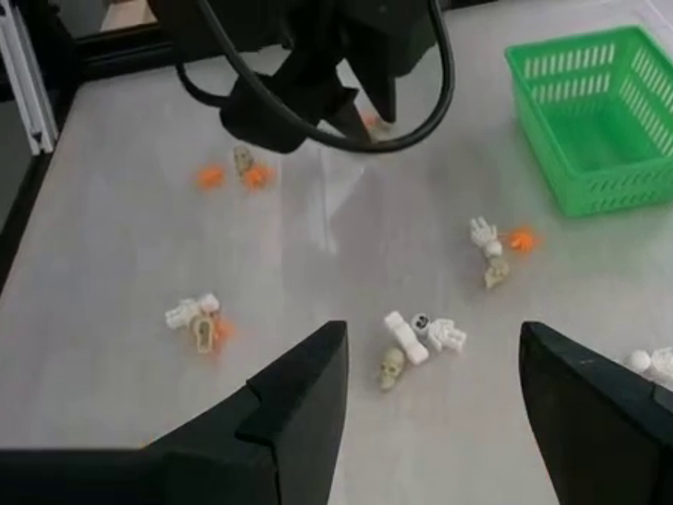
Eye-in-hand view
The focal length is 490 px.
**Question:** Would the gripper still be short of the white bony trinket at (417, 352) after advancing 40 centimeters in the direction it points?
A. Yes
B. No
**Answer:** B.

